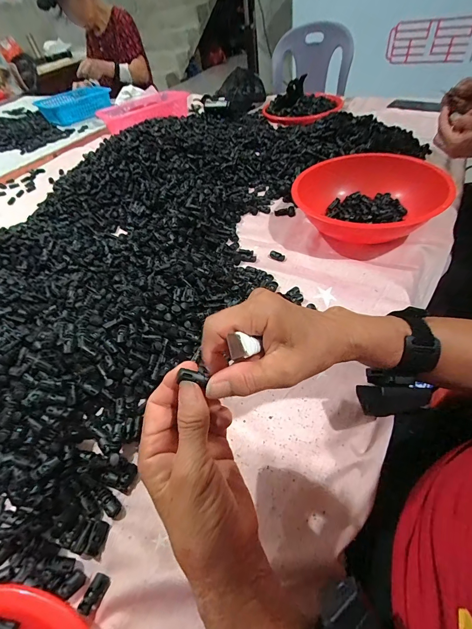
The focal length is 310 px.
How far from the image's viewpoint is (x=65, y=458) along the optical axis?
1.085 feet

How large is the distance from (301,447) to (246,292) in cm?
23.9

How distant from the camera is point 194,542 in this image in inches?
7.02

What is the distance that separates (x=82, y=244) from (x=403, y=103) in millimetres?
967

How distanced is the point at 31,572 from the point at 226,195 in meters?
0.61

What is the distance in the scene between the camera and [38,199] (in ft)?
2.62

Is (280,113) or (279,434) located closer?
(279,434)

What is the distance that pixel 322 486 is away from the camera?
0.30m

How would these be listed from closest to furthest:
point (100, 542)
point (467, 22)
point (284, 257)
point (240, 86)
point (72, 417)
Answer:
point (100, 542) < point (72, 417) < point (284, 257) < point (240, 86) < point (467, 22)

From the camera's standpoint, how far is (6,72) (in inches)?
66.01

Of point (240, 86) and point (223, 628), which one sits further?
point (240, 86)

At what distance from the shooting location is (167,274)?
48.7 cm

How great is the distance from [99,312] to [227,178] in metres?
0.44

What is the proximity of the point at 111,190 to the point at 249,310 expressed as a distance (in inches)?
24.24

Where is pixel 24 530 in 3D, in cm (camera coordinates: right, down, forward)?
(-20.0, 20.4, 28.8)

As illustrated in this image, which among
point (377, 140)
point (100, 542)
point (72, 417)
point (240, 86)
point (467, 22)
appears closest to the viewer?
point (100, 542)

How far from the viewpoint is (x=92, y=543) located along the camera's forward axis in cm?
28.4

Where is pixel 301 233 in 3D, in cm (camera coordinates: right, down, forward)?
(12.3, -15.1, 56.8)

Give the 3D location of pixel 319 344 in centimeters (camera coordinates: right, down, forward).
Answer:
(6.5, 2.3, 23.7)

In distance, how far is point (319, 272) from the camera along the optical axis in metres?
0.49

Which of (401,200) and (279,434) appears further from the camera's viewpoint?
(401,200)

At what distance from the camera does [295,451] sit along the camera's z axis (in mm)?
320

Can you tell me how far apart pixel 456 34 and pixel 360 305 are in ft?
6.15
